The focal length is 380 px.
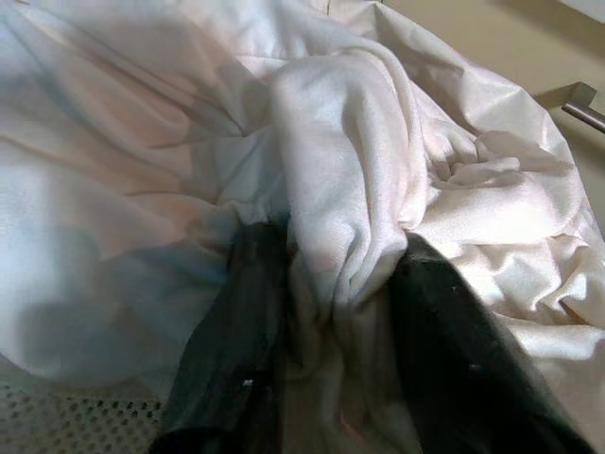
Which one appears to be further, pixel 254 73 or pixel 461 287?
pixel 254 73

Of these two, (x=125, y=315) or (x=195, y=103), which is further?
(x=195, y=103)

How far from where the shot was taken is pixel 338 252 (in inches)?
2.91

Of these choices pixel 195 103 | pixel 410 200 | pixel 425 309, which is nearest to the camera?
pixel 425 309

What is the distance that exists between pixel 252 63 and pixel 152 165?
0.157ft

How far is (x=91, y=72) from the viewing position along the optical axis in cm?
10.4

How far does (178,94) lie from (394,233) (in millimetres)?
79

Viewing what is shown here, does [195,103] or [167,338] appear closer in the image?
[167,338]

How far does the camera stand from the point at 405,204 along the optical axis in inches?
3.22

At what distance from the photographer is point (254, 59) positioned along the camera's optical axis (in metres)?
0.125

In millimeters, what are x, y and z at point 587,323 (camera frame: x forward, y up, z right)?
(105, -28, 80)

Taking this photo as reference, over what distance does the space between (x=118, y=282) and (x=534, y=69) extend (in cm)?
33.7

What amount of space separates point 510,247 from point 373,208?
53mm

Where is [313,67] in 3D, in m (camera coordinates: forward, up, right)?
(0.086, 0.035, 0.003)

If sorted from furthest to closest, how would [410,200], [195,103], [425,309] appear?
[195,103] > [410,200] > [425,309]

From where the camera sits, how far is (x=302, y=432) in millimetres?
80

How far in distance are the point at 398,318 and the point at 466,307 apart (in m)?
0.012

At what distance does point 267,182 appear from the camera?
0.094 metres

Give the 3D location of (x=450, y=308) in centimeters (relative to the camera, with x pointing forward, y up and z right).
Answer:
(6.4, -1.5, 2.5)

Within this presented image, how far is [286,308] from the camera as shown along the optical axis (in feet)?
0.234

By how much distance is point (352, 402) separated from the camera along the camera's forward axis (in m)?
0.076

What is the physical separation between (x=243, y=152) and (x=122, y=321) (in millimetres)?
51

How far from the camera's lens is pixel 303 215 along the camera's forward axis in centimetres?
7.5
